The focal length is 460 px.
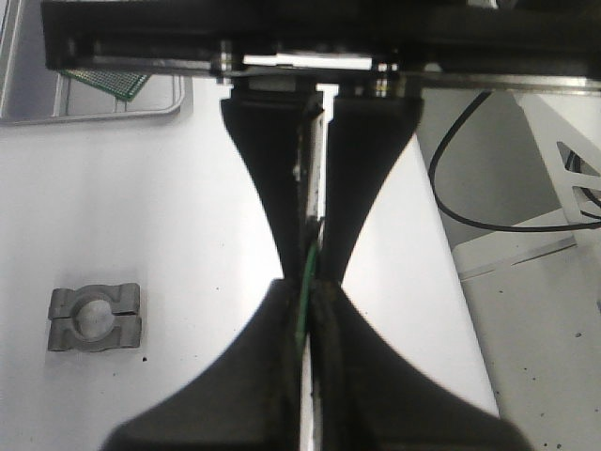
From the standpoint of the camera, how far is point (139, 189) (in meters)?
0.34

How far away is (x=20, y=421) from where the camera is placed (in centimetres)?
26.9

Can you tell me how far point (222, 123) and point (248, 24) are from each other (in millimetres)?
256

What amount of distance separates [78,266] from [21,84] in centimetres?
16.4

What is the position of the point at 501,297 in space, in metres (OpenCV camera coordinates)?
(0.293, 0.135, 0.678)

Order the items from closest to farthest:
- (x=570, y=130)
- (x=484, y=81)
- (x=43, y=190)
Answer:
(x=484, y=81), (x=43, y=190), (x=570, y=130)

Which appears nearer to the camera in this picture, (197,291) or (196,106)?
(197,291)

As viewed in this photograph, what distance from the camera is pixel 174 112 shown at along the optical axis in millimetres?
365

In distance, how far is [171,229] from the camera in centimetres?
32.5

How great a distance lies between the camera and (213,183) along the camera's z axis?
342 mm

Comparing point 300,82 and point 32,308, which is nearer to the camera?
point 300,82

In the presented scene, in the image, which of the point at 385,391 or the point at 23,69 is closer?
the point at 385,391

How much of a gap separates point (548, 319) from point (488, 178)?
0.69m

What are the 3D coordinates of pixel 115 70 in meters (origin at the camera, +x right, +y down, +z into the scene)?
(-0.050, -0.036, 0.124)

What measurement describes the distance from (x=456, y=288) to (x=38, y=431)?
0.27m

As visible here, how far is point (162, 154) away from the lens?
1.148ft

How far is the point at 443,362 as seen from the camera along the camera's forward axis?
29.7cm

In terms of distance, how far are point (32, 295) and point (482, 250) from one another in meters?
0.76

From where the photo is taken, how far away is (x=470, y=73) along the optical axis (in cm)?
11.2

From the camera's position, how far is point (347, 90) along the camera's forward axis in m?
0.11

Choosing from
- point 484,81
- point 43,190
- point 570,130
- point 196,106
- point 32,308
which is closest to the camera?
point 484,81

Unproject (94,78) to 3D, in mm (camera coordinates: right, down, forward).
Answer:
(-162, -99, 363)

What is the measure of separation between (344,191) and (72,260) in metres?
0.25
